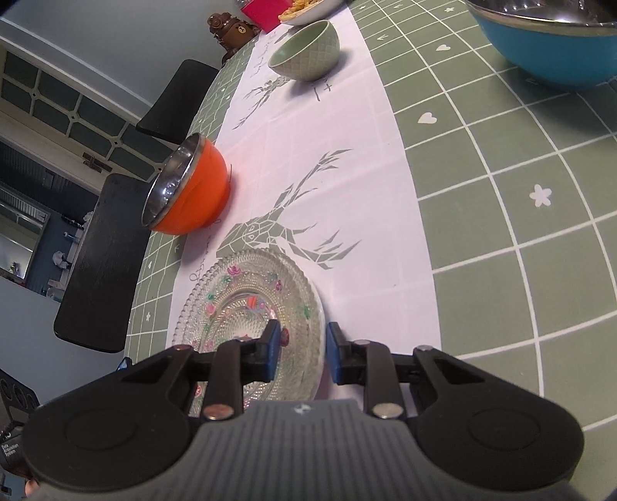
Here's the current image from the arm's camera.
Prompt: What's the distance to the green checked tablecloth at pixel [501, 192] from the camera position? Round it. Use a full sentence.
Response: Relative to the camera, the green checked tablecloth at pixel [501, 192] sits at a depth of 13 cm.

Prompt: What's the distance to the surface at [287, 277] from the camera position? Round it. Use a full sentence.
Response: The depth of the surface at [287, 277] is 17 cm.

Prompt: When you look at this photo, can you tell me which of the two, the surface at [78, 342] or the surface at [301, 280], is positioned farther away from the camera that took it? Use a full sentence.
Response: From the camera's viewpoint, the farther of the surface at [78, 342] and the surface at [301, 280] is the surface at [78, 342].

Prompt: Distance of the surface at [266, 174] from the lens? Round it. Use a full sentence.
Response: The camera is separated from the surface at [266, 174] by 29 cm.

